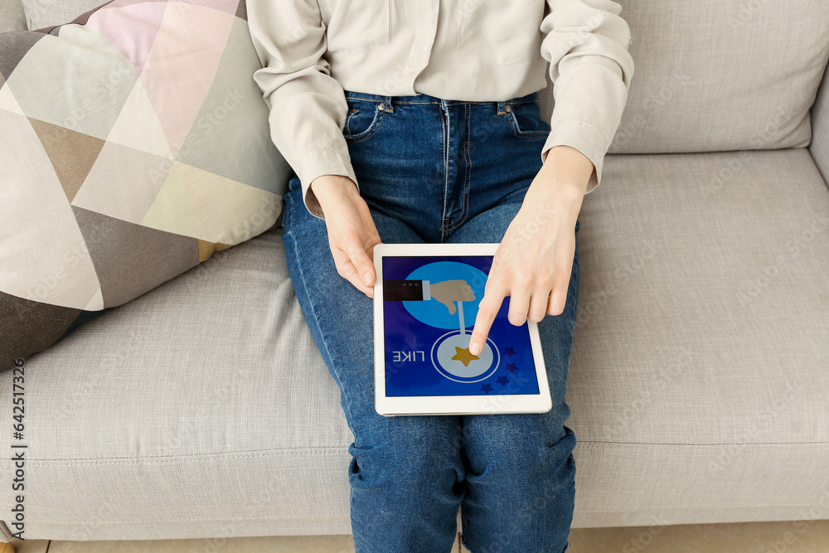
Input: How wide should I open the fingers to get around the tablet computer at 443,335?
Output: 7.1 inches.
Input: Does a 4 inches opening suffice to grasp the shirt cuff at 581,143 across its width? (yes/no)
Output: Yes.
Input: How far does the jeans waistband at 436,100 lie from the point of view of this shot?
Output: 36.5 inches.
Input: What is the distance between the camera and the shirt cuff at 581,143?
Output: 32.5 inches.
